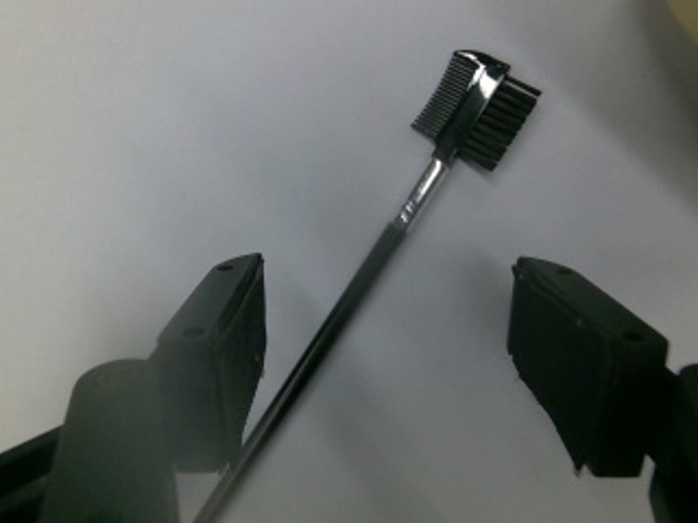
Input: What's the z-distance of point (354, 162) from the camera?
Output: About 13.2 cm.
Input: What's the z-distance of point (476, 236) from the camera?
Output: About 12.8 cm.
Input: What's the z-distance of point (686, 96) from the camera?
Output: About 11.6 cm.
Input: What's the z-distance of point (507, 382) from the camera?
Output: About 12.9 cm.
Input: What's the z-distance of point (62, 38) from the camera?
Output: About 14.6 cm.
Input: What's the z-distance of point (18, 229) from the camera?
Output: About 15.4 cm.
